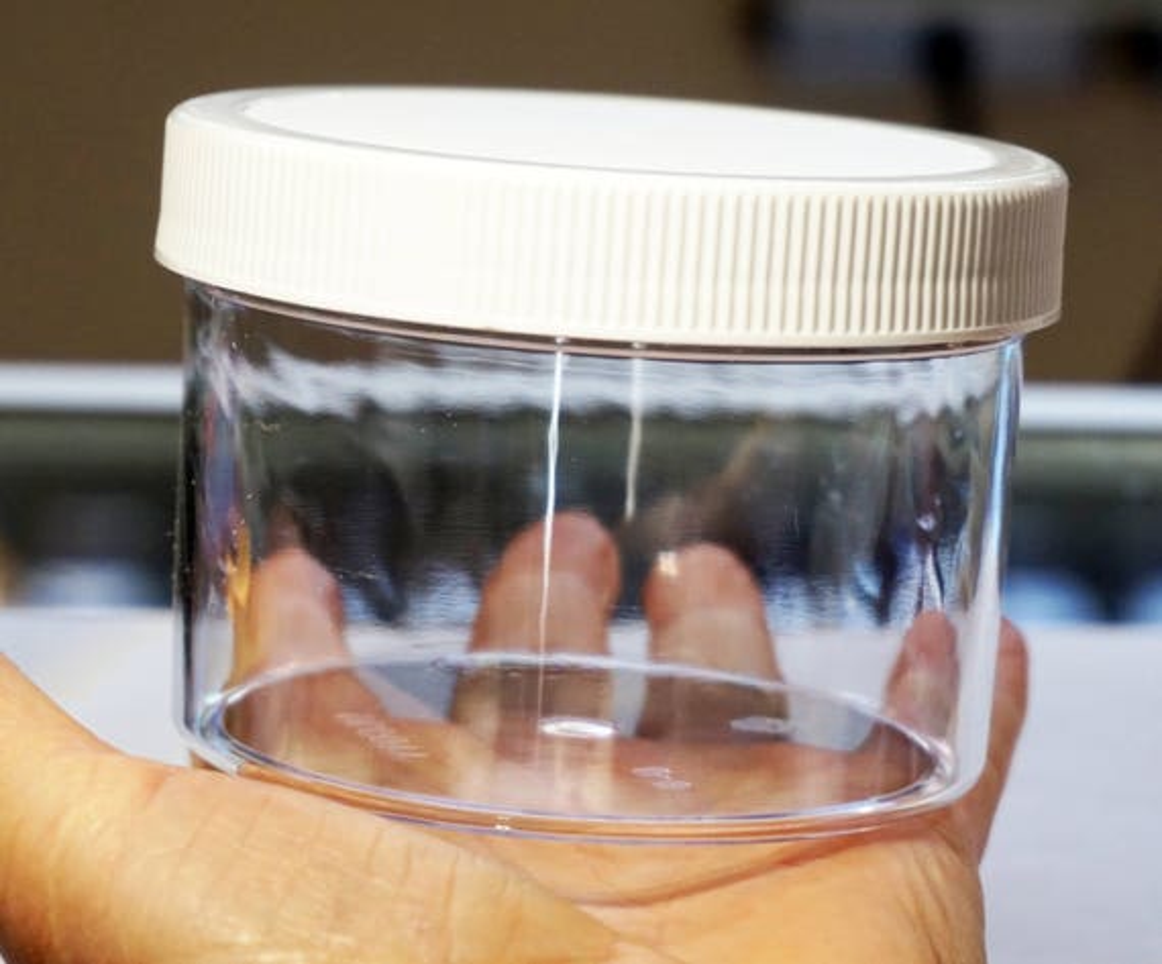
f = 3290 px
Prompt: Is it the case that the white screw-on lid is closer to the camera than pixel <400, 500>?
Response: yes

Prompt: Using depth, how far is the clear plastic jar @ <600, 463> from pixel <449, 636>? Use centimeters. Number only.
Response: 2.6

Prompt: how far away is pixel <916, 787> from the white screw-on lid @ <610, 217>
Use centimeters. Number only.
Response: 8.4

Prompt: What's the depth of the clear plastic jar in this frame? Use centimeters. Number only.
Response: 36.8

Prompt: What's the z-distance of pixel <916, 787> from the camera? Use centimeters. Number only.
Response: 35.9

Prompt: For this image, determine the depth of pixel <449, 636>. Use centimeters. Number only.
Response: 37.2

